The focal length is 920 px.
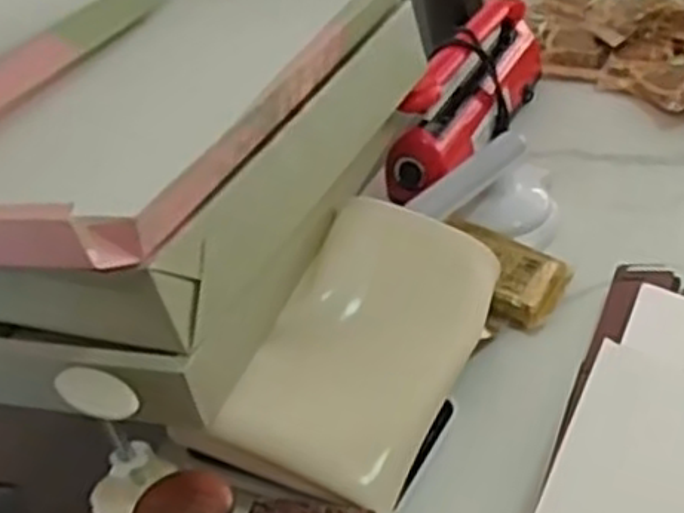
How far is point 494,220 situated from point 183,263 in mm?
355

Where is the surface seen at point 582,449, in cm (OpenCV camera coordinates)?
(16.3, 13.2, 60.4)

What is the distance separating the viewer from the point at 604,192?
0.92 m

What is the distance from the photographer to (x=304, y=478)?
66.9 centimetres

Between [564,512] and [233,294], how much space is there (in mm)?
267

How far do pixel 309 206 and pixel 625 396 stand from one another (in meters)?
0.28

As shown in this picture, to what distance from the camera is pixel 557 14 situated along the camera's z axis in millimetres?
1206

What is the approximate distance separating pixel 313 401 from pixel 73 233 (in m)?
0.22

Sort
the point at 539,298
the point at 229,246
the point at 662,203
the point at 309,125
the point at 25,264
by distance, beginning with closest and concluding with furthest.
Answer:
1. the point at 25,264
2. the point at 229,246
3. the point at 309,125
4. the point at 539,298
5. the point at 662,203

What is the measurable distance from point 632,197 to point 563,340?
210 mm

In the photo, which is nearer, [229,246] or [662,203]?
[229,246]

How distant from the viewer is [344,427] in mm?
676

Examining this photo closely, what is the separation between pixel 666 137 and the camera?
3.241 feet

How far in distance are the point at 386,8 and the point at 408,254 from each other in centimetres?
23.8

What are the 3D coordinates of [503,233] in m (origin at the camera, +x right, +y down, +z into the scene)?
(0.155, -0.023, 0.875)

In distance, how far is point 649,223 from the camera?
2.832ft

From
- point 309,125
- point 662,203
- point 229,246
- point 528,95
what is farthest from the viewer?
point 528,95

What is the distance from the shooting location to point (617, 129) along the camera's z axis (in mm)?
1007

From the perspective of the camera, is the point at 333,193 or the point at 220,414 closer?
the point at 220,414

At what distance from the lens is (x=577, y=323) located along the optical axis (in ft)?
2.58

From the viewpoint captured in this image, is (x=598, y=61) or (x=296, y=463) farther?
(x=598, y=61)

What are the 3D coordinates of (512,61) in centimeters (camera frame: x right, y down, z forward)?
(19.2, -21.8, 103.2)

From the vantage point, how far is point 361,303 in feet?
2.30
